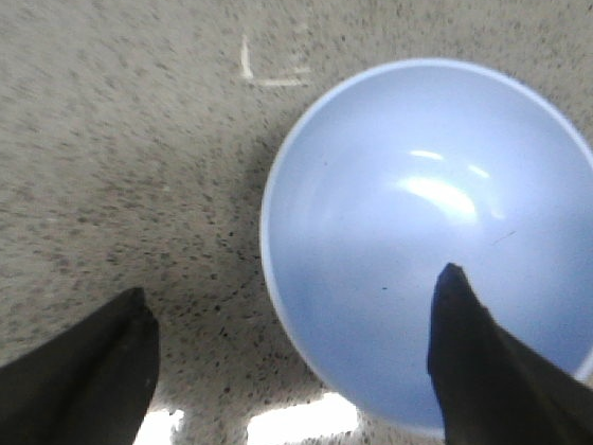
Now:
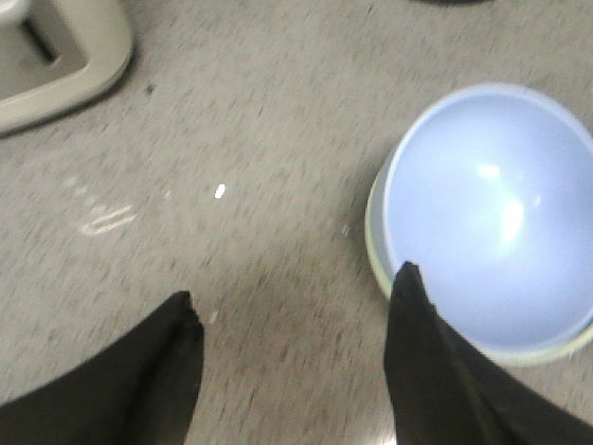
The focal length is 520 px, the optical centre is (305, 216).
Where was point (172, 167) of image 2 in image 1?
[478, 34]
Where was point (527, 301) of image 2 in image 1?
out of view
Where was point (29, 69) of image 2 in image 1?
out of view
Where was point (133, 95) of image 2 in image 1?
out of view
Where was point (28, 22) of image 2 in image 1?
out of view
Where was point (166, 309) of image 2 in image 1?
on the gripper
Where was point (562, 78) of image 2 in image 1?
out of view
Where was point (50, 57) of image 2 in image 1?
out of view
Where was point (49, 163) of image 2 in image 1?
out of view
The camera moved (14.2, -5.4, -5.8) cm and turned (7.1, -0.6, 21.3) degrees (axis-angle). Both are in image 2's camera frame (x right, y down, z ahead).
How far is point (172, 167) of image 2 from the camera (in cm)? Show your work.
In image 1: (478, 34)
Lens distortion: small
Corrected for the turn = (478, 34) rotated by (-7.1, 0.6, -21.3) degrees = (413, 53)
Disparity in x = 413 - 172 = 241 px
Pixels from centre = 413 - 305 = 108 px
Depth = (focal length × move right - pixels from centre × move ahead) / disparity = (520 × 14.2 - 108 × (-5.8)) / 241 = (7384 - (-626.4)) / 241 = 8010.4 / 241 = 33.2 cm
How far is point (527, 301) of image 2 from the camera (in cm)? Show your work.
In image 1: out of view, so can't triangulate
Estimated depth ≈ 30.7 cm
